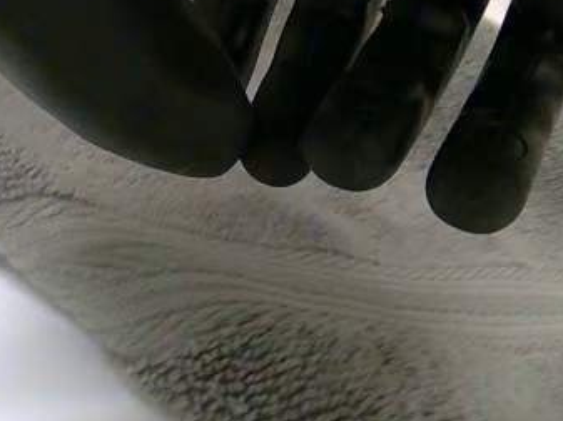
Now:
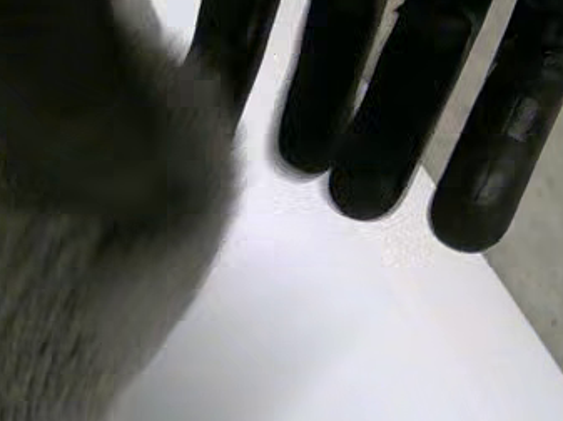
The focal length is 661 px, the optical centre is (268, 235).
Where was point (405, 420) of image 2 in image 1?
out of view
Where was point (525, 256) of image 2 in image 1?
out of view
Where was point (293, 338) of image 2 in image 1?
out of view
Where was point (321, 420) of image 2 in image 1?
out of view
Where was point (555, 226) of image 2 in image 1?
out of view
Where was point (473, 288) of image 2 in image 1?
out of view
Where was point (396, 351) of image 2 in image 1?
out of view
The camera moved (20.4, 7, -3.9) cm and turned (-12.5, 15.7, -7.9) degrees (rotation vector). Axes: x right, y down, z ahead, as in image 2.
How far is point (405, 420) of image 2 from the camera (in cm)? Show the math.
In image 1: out of view, so can't triangulate
Depth: about 40.4 cm
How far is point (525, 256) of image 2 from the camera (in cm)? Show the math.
In image 1: out of view, so can't triangulate
Depth: about 58.2 cm
